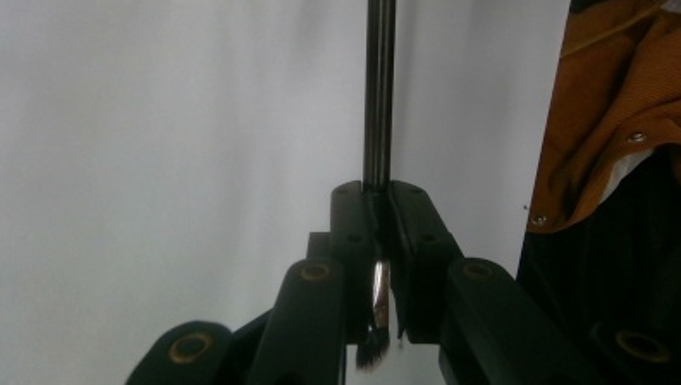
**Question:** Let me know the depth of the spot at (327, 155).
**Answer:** 18 centimeters.

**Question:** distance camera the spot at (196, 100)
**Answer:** 17 centimeters.

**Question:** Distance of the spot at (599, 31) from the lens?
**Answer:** 26 centimeters.

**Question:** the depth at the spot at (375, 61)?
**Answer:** 8 centimeters.

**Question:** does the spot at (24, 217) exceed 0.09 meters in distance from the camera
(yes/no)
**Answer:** Yes.

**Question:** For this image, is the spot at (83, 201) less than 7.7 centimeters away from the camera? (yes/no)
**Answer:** No.

